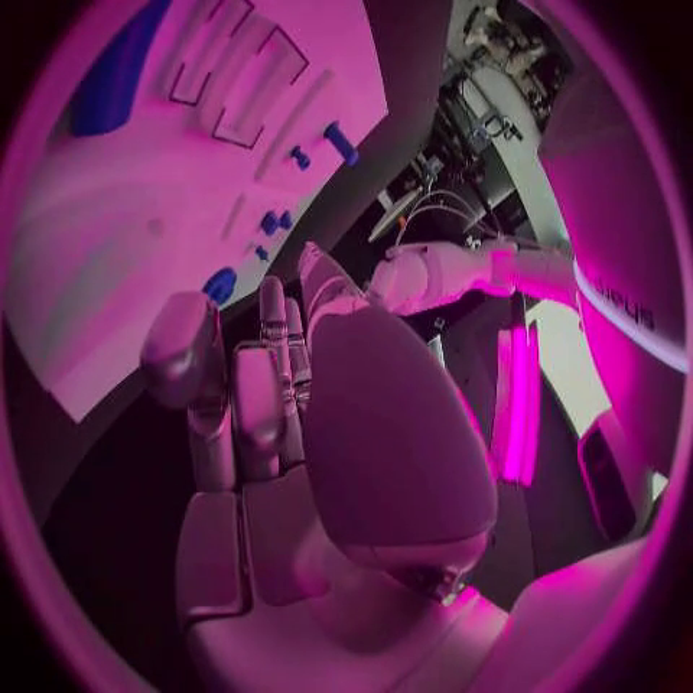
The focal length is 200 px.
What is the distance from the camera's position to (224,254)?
21.4 centimetres

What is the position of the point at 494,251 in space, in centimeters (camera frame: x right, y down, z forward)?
(37.4, -18.5, 36.6)

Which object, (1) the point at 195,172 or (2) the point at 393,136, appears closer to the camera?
(1) the point at 195,172

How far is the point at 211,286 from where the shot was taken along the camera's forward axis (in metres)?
0.225

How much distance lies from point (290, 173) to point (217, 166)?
100mm

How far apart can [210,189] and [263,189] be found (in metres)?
0.069

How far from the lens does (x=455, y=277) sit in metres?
0.352

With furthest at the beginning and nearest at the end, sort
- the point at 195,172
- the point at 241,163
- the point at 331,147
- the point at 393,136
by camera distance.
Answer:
the point at 393,136 > the point at 331,147 > the point at 241,163 > the point at 195,172

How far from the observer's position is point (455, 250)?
356mm

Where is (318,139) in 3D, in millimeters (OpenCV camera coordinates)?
(-25, -184, 168)

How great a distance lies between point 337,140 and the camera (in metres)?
0.164

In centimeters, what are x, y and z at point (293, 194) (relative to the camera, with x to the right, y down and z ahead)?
(-6.5, -16.7, 23.1)

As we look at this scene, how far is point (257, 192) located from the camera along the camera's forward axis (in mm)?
175

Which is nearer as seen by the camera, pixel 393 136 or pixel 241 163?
pixel 241 163

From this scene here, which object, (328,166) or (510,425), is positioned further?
(510,425)

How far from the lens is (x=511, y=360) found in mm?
426

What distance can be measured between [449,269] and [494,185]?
140.1 cm

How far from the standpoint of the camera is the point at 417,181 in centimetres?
118.4

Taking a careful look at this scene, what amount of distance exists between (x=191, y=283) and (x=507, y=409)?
0.697 metres

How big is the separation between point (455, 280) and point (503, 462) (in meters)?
0.395

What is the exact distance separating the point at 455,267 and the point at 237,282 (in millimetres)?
422

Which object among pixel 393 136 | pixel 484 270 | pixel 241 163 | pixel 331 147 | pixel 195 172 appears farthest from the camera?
pixel 484 270

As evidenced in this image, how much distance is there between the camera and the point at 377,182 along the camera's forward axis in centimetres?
47.9
